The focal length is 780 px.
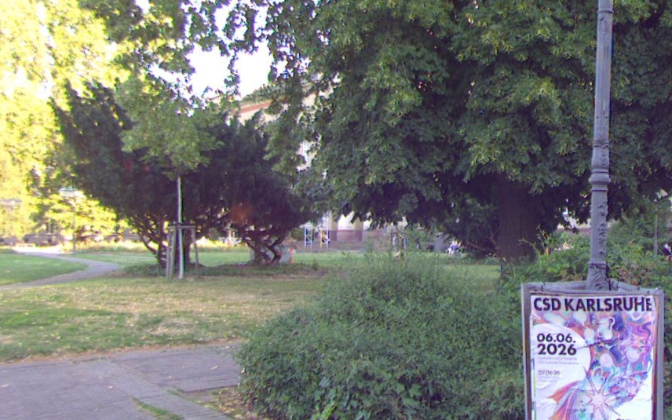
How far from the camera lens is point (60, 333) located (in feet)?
33.4

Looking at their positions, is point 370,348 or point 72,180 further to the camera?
point 72,180

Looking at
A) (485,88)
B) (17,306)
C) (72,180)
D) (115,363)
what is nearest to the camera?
(115,363)

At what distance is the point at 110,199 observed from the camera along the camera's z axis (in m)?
21.1

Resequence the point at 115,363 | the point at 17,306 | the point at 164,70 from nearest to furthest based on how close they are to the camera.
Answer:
the point at 115,363, the point at 17,306, the point at 164,70

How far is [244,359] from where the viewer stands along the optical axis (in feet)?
19.2

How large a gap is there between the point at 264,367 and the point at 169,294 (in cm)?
917

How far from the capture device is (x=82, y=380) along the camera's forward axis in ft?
25.8

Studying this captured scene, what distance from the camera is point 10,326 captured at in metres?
10.8

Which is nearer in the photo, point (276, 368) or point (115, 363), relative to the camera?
point (276, 368)

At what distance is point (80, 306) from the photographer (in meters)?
12.7

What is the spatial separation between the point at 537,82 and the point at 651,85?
2.31 meters

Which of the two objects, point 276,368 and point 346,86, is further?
point 346,86

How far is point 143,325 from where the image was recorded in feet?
35.7

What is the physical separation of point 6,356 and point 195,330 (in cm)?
226

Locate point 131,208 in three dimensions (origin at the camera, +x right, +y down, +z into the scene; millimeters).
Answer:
(-5277, -5, 21702)

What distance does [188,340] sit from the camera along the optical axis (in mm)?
9923

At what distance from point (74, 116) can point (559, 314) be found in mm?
20295

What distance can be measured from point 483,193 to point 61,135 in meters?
12.5

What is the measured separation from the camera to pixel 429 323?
5682 mm

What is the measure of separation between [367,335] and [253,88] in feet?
31.5

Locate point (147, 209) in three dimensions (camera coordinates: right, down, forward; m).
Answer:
(-5.06, 0.01, 22.49)

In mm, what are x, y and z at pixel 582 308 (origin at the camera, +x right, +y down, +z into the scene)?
(1168, 448, 3549)
